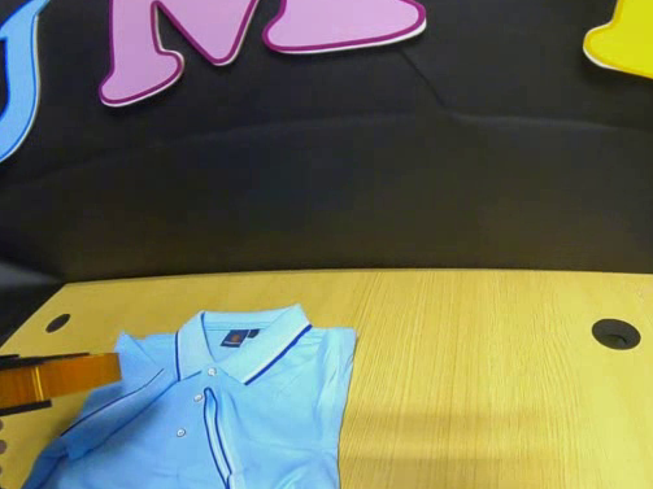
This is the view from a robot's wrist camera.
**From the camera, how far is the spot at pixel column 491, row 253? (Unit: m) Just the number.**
0.504

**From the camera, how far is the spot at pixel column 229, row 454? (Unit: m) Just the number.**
0.313

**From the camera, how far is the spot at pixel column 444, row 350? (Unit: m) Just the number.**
0.395

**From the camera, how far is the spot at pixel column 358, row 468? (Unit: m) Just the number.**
0.281

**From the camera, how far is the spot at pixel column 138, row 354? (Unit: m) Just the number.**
0.486

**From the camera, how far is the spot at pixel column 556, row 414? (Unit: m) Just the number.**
0.282

